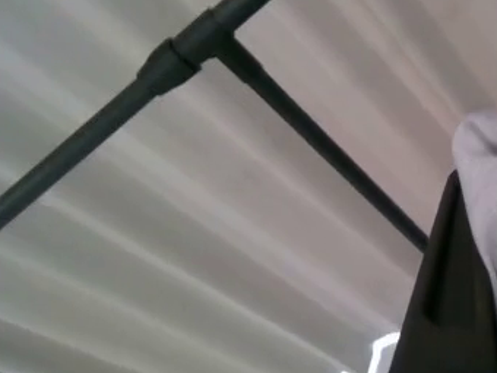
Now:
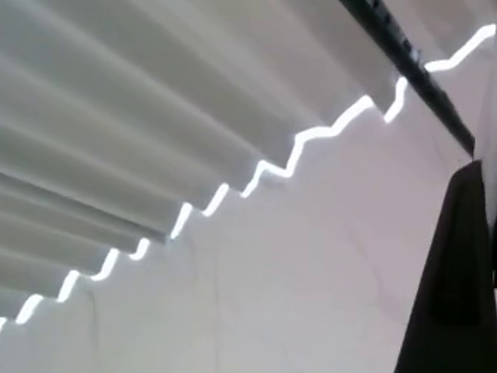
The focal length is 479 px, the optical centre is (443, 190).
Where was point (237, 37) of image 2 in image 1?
[323, 268]
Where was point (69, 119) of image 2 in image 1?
[183, 356]
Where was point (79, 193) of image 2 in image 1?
out of view
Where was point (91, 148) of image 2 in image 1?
out of view
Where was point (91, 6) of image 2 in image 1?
[213, 264]
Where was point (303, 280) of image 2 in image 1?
out of view
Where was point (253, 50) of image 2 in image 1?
[336, 276]
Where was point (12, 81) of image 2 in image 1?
[145, 331]
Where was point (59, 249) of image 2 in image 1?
out of view
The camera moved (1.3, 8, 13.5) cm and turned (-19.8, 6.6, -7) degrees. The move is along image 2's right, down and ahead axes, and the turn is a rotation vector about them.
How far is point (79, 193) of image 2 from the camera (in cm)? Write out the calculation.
Match in image 1: out of view, so can't triangulate
Depth ≈ 132.5 cm
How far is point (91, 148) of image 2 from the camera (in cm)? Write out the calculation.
Match in image 1: out of view, so can't triangulate
Depth ≈ 122.4 cm
